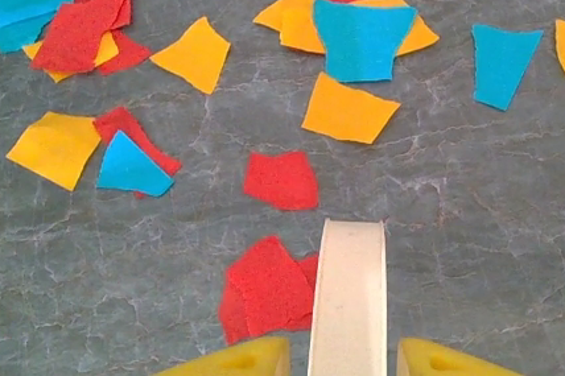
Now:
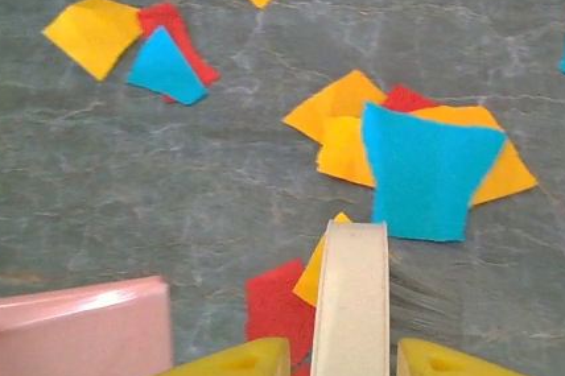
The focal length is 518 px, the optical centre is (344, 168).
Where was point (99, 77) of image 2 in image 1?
[70, 187]
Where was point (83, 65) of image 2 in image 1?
[52, 179]
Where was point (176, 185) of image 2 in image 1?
[163, 271]
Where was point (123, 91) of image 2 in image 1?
[95, 196]
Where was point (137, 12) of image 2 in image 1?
[93, 121]
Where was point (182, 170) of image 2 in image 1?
[166, 256]
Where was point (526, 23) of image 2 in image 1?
[437, 65]
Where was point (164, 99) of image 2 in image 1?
[135, 195]
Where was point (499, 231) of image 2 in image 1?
[455, 248]
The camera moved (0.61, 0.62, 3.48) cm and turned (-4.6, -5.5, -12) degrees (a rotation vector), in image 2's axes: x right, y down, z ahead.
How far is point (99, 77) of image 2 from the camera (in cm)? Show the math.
Match in image 1: (70, 187)
Lens distortion: small
Without the rotation = (70, 187) rotated by (4.6, 5.5, 12) degrees = (136, 96)
Parallax in x = 136 - 99 = 37 px
Pixels from centre = 136 - 344 = -208 px
Depth = (focal length × move right - pixels from centre × move ahead) / parallax = (518 × 0.61 - (-208) × 3.48) / 37 = (315.98 - (-723.84)) / 37 = 1039.82 / 37 = 28.1 cm
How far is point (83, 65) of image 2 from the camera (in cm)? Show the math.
Match in image 1: (52, 179)
Lens distortion: small
Without the rotation = (52, 179) rotated by (4.6, 5.5, 12) degrees = (121, 85)
Parallax in x = 121 - 83 = 38 px
Pixels from centre = 121 - 344 = -223 px
Depth = (focal length × move right - pixels from centre × move ahead) / parallax = (518 × 0.61 - (-223) × 3.48) / 38 = (315.98 - (-776.04)) / 38 = 1092.02 / 38 = 28.7 cm
